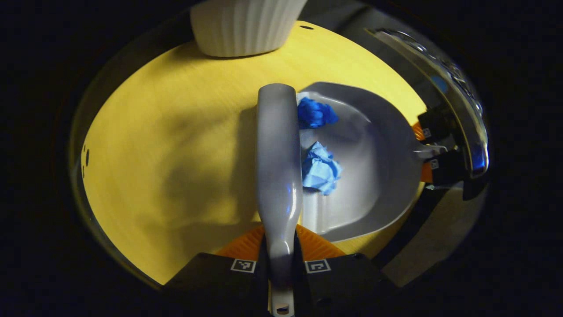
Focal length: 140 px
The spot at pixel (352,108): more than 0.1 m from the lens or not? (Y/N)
Y.
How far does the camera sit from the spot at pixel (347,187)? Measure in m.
0.170
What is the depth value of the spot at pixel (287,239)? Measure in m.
0.099
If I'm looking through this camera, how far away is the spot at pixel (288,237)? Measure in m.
0.100
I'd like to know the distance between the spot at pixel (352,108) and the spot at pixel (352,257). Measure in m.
0.222
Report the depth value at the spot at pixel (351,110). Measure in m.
0.191
